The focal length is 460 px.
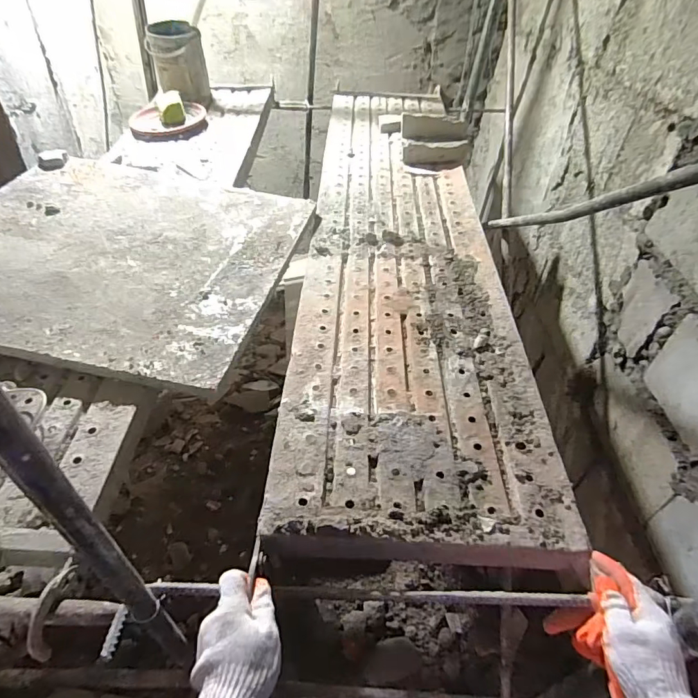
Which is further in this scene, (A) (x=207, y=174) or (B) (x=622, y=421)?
(A) (x=207, y=174)

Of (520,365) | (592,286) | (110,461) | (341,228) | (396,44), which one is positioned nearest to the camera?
(110,461)

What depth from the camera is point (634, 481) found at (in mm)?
1034

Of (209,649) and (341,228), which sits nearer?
(209,649)

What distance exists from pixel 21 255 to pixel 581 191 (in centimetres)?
141.4

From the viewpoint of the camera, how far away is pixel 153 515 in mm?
1404

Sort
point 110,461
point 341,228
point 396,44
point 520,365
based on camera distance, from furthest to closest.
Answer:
1. point 396,44
2. point 341,228
3. point 520,365
4. point 110,461

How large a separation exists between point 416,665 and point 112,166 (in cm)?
151.6

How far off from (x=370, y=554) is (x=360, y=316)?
454mm

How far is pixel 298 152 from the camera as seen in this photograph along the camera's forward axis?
2.365 meters

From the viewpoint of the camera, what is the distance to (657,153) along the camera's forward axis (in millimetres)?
1013

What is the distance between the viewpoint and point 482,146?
2.170 m

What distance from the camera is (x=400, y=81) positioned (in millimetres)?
2131

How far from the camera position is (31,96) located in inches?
51.55

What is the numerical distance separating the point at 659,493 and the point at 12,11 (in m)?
1.945

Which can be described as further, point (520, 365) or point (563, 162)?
point (563, 162)

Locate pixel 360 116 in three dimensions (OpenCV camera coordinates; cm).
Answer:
(3.9, -80.8, 160.8)

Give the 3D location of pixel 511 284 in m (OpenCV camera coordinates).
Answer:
(0.610, -0.243, 1.740)

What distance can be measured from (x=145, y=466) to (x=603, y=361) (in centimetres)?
143.6

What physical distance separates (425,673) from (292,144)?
2255mm

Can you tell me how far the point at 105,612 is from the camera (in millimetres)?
525

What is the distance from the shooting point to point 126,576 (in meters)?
0.435

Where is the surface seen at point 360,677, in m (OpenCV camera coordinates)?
(0.029, 0.836, 1.179)
